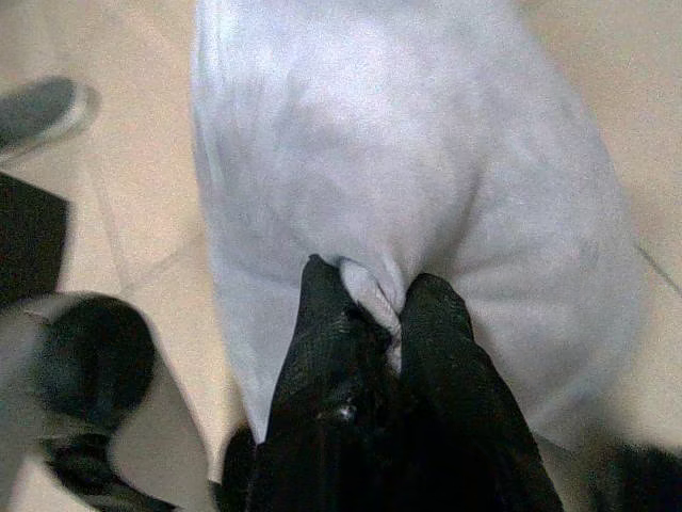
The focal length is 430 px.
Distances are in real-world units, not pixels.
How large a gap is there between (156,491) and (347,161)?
0.391m

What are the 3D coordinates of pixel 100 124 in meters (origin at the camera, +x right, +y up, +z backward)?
(-0.476, 0.251, -0.858)

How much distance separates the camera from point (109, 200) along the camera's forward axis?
0.806m

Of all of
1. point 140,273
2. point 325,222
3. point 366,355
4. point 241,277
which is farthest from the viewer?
point 140,273

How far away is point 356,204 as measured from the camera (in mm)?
82

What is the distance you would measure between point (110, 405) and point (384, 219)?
316 millimetres

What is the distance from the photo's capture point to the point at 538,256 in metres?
0.118

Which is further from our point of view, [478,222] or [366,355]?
[478,222]

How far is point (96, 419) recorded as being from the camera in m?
0.307

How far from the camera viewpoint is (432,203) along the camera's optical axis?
0.085 m

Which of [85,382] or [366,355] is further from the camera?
[85,382]

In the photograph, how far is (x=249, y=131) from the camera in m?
0.119

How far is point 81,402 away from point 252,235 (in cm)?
25.3

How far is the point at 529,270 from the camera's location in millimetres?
117

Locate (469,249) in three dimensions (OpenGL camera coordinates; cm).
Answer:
(3.1, 0.1, -10.4)

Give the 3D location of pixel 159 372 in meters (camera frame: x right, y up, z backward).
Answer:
(-0.149, -0.099, -0.355)

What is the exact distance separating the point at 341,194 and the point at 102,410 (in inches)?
12.11

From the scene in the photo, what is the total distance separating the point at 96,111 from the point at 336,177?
37.61 inches

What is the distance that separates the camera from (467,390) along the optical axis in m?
0.061

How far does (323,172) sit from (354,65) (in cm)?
3.1

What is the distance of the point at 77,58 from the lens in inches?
35.99

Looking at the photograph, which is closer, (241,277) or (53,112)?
(241,277)

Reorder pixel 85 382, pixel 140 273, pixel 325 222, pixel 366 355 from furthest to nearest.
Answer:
pixel 140 273
pixel 85 382
pixel 325 222
pixel 366 355
